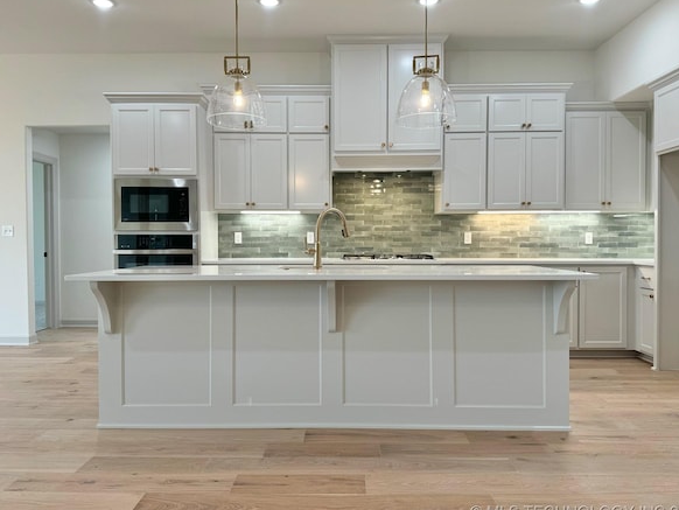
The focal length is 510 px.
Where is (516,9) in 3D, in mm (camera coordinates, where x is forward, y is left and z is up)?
(4230, -1484, 2058)

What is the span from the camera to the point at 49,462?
8.15ft

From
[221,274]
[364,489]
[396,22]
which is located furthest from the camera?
[396,22]

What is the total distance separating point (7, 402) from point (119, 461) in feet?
4.92

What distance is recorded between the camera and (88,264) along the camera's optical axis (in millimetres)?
6507

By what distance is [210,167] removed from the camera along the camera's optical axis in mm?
4934

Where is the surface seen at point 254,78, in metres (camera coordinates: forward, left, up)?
(5.22, 0.88, 1.83)

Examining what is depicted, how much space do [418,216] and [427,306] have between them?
2.56m

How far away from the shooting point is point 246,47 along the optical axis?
505 cm

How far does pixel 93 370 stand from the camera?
4.28 metres

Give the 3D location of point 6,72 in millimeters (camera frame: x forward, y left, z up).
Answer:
(5249, 3489, 1907)

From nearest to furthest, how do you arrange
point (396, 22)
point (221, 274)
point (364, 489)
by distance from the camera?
1. point (364, 489)
2. point (221, 274)
3. point (396, 22)

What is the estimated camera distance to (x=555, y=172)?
489cm

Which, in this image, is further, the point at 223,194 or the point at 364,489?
the point at 223,194

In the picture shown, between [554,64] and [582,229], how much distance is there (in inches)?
67.8

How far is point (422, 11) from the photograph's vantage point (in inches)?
167

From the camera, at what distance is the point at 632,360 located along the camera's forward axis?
475 centimetres

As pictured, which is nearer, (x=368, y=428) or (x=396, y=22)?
(x=368, y=428)

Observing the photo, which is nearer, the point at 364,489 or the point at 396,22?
the point at 364,489

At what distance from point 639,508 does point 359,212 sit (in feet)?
12.2

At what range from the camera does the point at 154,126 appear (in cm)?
465

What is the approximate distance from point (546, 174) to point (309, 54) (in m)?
2.67

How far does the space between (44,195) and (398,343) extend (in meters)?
5.53
